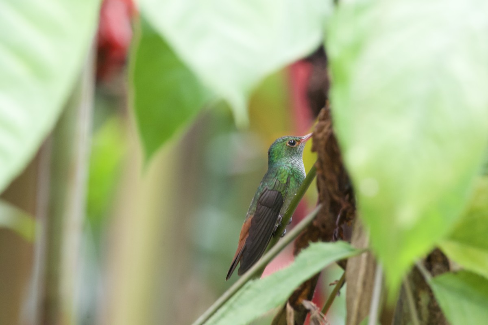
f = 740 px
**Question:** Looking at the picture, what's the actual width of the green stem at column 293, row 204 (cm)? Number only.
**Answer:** 0.5

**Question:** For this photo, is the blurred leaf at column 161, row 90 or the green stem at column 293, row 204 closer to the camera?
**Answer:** blurred leaf

